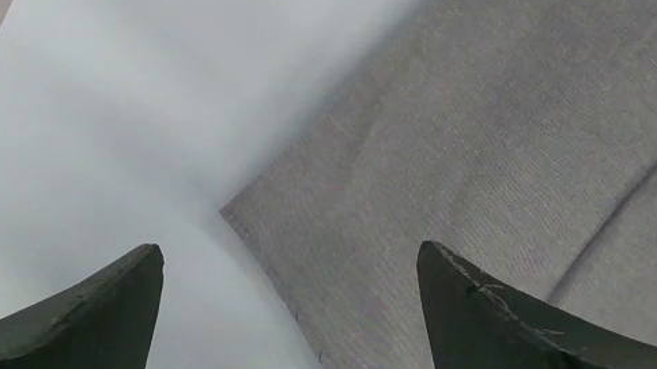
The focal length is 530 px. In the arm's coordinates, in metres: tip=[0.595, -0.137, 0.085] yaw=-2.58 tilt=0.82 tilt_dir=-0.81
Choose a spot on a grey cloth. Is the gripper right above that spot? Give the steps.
Grey cloth: at (536, 130)
Spot straight below the gripper: (323, 218)
Gap right in the picture ≈ 0.078 m
Gap up in the picture ≈ 0.034 m
Picture right, in the arm's axes = (cos(yaw), sin(yaw)) = (cos(-2.58), sin(-2.58)) = (-0.846, -0.533)
Picture up, in the arm's axes = (-sin(yaw), cos(yaw)) = (0.533, -0.846)
Move = gap right × picture right + gap up × picture up = 0.078 × (-0.846, -0.533) + 0.034 × (0.533, -0.846) = (-0.048, -0.070) m
Goal = tip + move = (0.595, -0.137) + (-0.048, -0.070) = (0.547, -0.207) m
Distance to move = √((-0.048)² + (-0.070)²) = 0.085 m
Lined up (within 0.02 m)? 0.085 ≥ 0.02, so no
